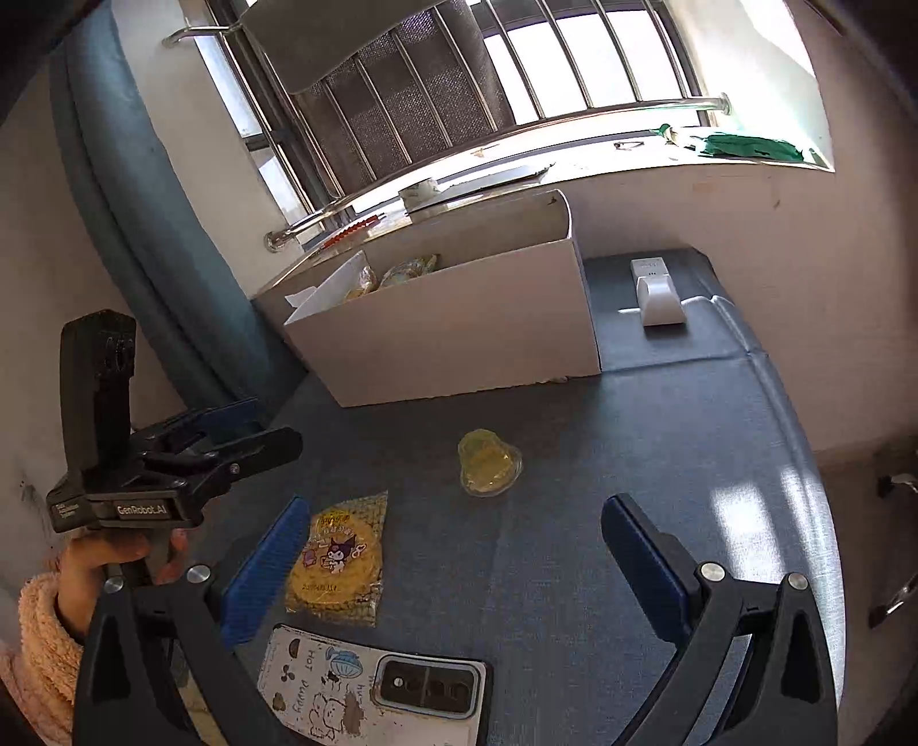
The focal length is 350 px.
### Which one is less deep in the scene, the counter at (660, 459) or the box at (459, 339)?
The counter is nearer.

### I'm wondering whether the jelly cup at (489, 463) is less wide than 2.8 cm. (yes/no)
no

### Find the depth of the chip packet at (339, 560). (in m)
Depth: 0.217 m.

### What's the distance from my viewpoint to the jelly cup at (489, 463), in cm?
Close to 24.0 cm.

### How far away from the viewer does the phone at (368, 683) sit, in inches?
About 5.8 in from the camera.

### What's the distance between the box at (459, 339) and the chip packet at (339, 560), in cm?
Straight line: 19.4 cm.

